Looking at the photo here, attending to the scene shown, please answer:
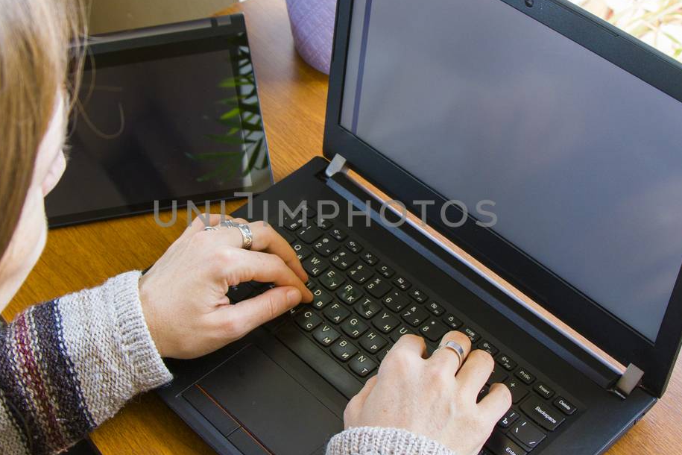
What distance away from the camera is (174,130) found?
0.86 meters

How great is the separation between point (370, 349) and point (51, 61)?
1.23ft

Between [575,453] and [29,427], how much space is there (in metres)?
0.39

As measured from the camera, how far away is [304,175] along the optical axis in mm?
879

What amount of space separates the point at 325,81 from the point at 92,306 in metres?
0.40

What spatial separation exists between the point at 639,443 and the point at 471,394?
0.14 meters

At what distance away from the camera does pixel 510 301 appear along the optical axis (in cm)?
77

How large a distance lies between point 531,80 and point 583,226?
11 centimetres

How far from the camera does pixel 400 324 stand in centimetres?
76

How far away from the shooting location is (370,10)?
760mm

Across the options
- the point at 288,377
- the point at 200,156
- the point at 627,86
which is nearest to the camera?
the point at 627,86

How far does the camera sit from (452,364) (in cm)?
70

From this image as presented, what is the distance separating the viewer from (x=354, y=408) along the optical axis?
2.23ft

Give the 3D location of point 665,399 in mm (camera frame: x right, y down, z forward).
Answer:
(249, 131, 740)

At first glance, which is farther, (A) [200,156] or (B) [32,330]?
(A) [200,156]

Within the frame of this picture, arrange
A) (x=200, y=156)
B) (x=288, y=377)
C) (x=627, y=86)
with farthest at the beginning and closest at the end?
(x=200, y=156) → (x=288, y=377) → (x=627, y=86)

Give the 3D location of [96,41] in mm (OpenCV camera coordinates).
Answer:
(-205, -156, 795)

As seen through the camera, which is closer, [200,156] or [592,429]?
[592,429]

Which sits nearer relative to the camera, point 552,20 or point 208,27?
point 552,20

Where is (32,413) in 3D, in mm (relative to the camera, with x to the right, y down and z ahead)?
(-226, 136, 697)

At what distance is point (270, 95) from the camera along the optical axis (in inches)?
39.0

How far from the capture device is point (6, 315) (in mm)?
817

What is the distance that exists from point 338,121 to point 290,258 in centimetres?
14
